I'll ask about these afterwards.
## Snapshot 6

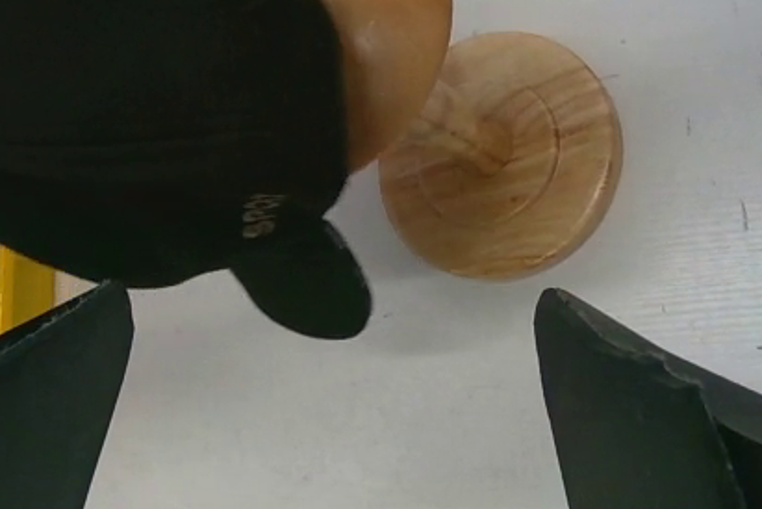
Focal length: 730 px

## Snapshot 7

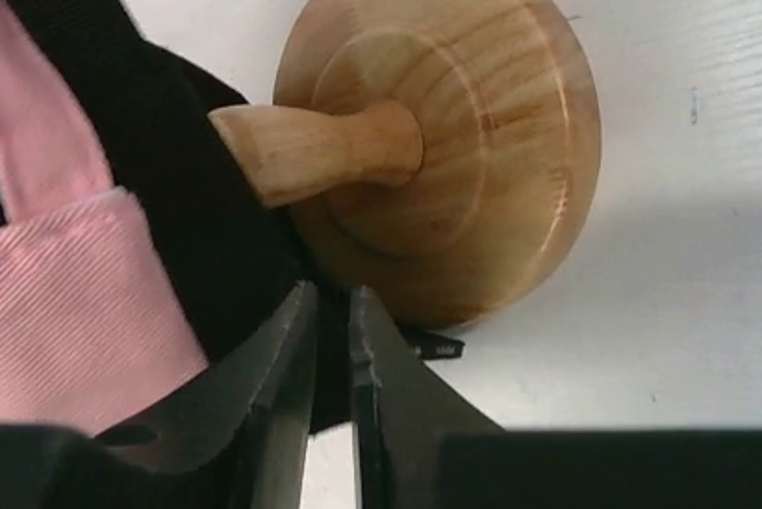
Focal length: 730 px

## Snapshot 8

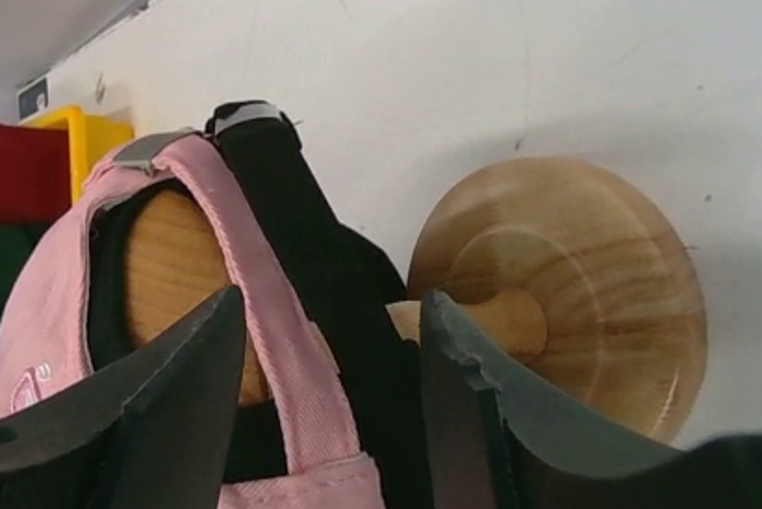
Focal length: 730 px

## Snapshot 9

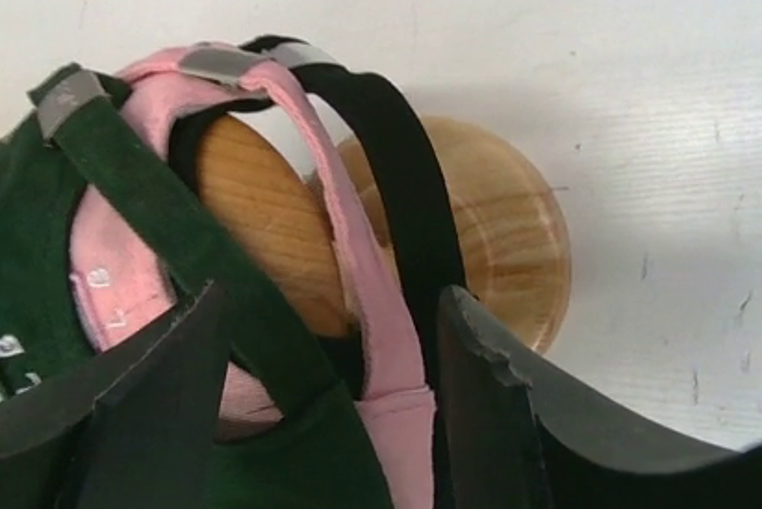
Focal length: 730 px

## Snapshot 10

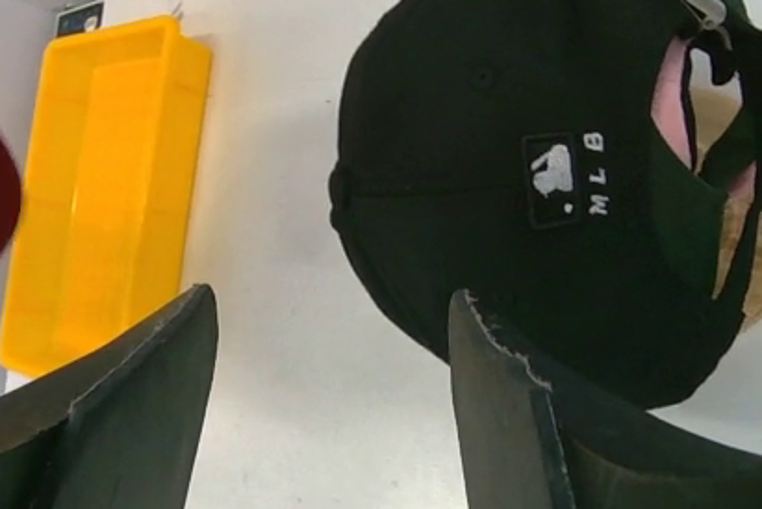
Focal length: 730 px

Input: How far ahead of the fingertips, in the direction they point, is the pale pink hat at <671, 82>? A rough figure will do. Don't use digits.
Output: Ten centimetres
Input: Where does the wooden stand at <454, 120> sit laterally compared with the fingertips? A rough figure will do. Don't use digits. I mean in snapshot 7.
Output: Right: four centimetres
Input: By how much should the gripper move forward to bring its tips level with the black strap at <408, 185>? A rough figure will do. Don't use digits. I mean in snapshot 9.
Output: Four centimetres
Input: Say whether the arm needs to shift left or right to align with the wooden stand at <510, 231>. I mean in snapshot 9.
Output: Right
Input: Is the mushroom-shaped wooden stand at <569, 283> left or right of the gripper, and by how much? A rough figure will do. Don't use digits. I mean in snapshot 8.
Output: Right: ten centimetres
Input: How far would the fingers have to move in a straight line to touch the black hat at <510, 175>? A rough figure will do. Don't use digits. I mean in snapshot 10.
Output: Ten centimetres
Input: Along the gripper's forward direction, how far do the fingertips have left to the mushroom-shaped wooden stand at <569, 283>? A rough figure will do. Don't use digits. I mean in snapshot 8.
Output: Ten centimetres
